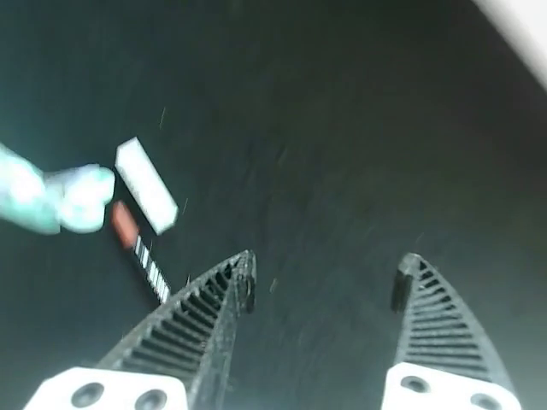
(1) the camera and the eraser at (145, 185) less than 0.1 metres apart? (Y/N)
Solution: N
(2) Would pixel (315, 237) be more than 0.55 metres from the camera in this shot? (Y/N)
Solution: N
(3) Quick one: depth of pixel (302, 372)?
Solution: The camera is 0.313 metres from pixel (302, 372).
